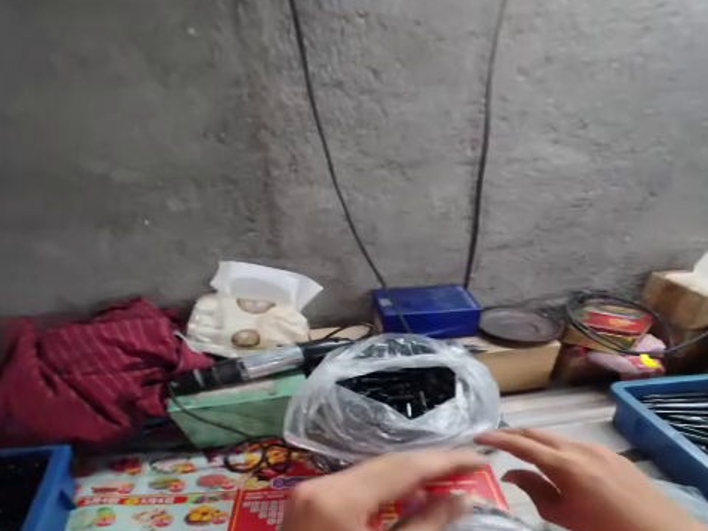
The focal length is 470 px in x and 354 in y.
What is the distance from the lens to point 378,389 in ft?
1.561

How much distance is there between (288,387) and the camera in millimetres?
529

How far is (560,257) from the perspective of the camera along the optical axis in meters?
0.706

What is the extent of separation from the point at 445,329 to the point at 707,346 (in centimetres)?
40.3

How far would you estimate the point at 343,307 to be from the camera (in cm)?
69.3

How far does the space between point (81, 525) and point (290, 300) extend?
0.410 meters

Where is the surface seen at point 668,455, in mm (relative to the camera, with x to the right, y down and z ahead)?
(354, 273, 452)

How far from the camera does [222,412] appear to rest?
50.6 cm

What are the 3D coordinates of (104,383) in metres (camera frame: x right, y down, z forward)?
(-0.261, 0.161, 0.476)

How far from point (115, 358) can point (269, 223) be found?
0.916ft

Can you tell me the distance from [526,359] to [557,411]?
103mm

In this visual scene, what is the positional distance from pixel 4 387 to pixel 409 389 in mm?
426

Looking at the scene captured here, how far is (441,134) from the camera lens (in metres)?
0.615

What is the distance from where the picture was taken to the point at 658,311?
2.281 feet

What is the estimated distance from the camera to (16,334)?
20.78 inches

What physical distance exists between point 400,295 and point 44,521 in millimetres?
528

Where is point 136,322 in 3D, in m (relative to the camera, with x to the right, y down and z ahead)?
(-0.243, 0.086, 0.534)

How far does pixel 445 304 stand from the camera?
24.78 inches
